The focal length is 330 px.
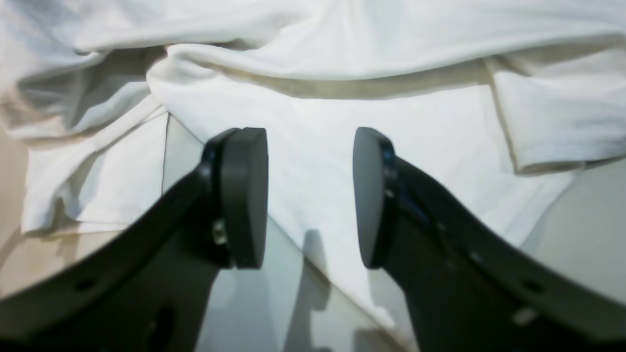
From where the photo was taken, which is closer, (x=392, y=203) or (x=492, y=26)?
(x=392, y=203)

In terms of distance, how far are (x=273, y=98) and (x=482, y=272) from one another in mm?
222

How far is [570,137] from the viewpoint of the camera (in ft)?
0.631

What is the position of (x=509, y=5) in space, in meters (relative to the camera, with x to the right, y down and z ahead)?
(0.133, -0.115, 0.216)

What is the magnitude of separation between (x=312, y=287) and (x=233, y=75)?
174 millimetres

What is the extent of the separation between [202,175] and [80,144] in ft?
0.870

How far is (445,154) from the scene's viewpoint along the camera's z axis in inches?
8.61

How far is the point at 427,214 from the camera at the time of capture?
7.4 cm

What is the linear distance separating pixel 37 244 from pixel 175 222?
0.288 m

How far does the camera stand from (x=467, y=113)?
221mm

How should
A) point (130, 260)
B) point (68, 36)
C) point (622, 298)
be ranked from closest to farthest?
point (130, 260) → point (622, 298) → point (68, 36)

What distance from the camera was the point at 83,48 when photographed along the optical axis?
259mm

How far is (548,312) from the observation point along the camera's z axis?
45mm

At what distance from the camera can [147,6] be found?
0.894 feet

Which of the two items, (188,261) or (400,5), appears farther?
(400,5)

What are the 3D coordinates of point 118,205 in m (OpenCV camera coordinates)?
(-0.154, 0.024, 0.269)

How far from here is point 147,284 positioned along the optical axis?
2.53 inches

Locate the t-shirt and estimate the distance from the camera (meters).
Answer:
(334, 23), 0.243 meters
